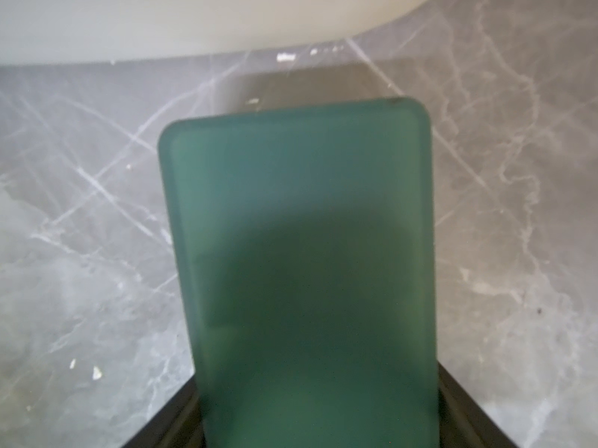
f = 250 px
Query: Between pixel x=583, y=265 and pixel x=80, y=411, which is nearer the lens?
Result: Looks like pixel x=583, y=265.
Query: For the log: distance between pixel x=74, y=243 and pixel x=31, y=256 (metres)?
Result: Just about 0.018 metres.
Query: How far off is pixel x=515, y=319 from whoever took this picture (metres)?
Result: It's roughly 0.094 metres from the lens.
Query: i need the depth for pixel x=31, y=256
(in metres)
Result: Roughly 0.104 metres.
Query: Tell me how far into the scene pixel x=74, y=243 sits, measured from the camera. (in metres)
Result: Close to 0.102 metres.
Query: Camera-to-pixel x=316, y=90 range (metres)?
Result: About 0.088 metres from the camera.
Query: From where this photo was taken, how far away is pixel x=35, y=49 (metres)?
Result: That's 0.088 metres.
